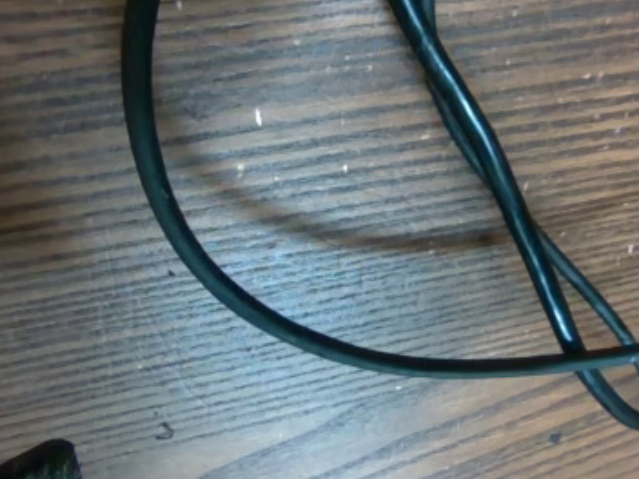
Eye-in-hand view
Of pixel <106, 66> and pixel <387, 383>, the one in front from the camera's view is pixel <106, 66>.
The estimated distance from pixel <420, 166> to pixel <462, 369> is 4.3 centimetres.
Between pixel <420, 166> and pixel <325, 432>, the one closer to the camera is pixel <420, 166>.
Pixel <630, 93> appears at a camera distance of 12.0 centimetres.
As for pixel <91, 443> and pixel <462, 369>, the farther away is pixel <91, 443>.
